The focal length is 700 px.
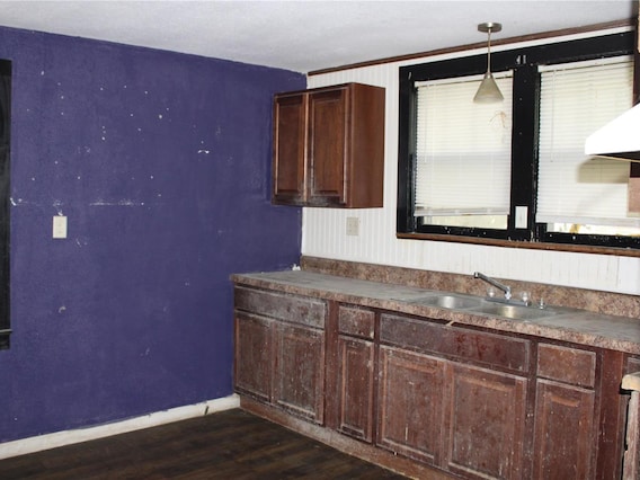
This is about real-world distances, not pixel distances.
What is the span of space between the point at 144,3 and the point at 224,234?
70.4 inches

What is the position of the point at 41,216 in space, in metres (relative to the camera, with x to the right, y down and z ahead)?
(-1.56, -0.13, 3.89)

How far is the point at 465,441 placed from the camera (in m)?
3.33

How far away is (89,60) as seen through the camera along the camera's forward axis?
158 inches

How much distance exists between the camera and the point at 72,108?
156 inches

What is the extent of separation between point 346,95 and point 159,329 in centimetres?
186

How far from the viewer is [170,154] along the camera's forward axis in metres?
4.38

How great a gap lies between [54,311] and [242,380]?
1.33 m

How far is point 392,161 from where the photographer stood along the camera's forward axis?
444 cm

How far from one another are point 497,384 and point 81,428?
7.93 ft

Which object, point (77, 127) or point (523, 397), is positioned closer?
point (523, 397)

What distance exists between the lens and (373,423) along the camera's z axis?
3.79m

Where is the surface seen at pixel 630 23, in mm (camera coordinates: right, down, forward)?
(1458, -1019, 3328)

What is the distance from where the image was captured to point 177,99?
4.39 meters

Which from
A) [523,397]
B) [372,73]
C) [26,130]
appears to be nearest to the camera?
[523,397]

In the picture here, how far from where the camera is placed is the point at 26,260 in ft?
12.6

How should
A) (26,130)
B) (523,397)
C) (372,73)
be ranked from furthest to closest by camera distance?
(372,73), (26,130), (523,397)

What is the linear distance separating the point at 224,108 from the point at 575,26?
2213 mm

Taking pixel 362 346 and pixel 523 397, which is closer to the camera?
pixel 523 397

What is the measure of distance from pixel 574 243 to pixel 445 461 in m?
1.26

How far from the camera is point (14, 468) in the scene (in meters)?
3.66

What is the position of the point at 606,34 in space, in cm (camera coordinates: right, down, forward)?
(138, -99, 341)

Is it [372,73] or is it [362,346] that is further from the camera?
[372,73]
